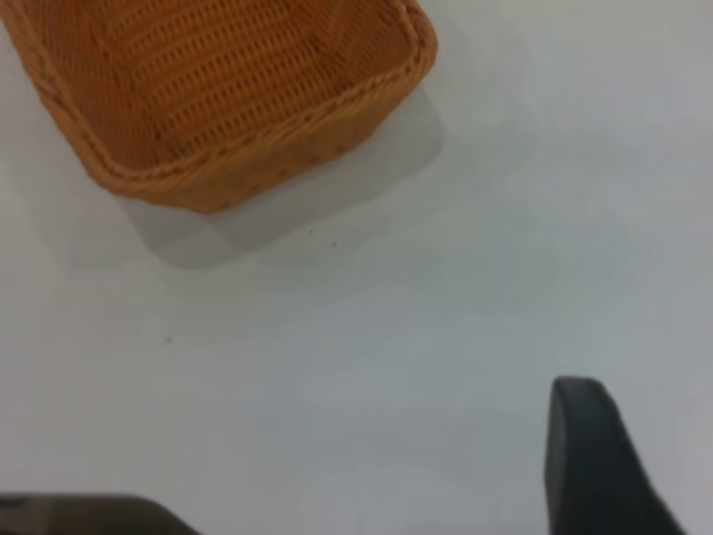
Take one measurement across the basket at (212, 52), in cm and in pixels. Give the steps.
Real span: about 20.9 cm
Edge pixels: (30, 76), (423, 76)
Apparent span = 423 - 30 = 393 px
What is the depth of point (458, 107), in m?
0.49
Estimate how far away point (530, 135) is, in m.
0.48
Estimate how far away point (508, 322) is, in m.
0.43
